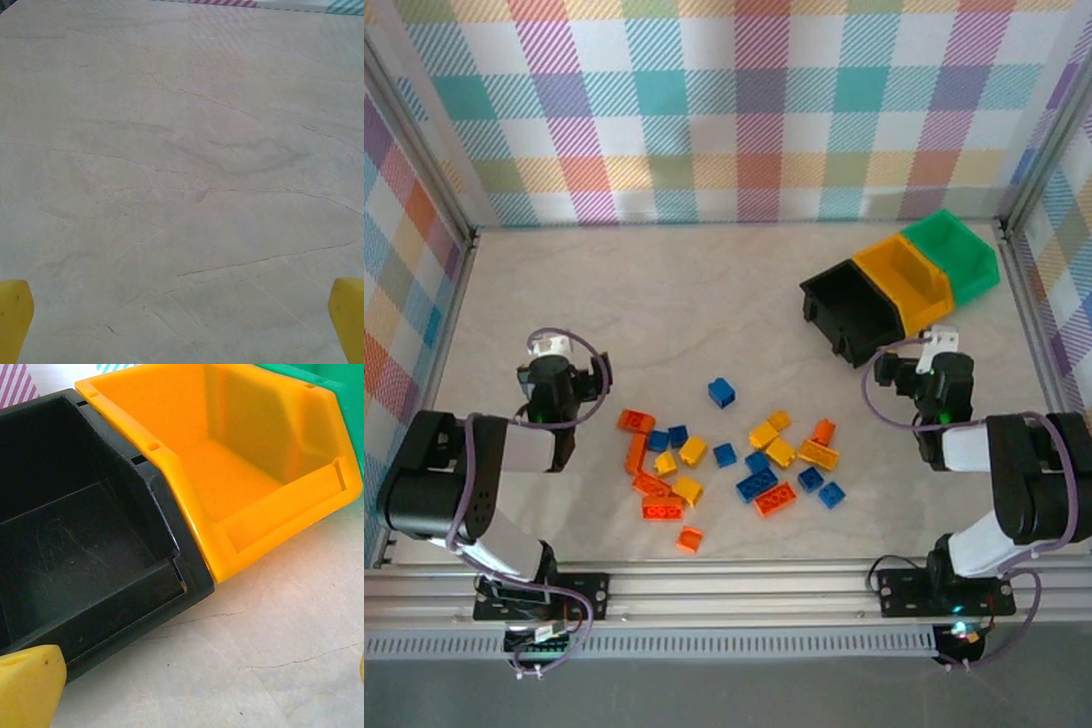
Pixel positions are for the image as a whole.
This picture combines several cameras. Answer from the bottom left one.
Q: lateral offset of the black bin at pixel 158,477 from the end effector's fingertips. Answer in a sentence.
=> I need to move sideways to line up with the black bin at pixel 158,477, and the move is 2.5 centimeters to the left.
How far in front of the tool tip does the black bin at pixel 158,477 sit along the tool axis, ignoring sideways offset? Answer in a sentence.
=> To be level with the black bin at pixel 158,477, the gripper must still advance 7.4 centimeters.
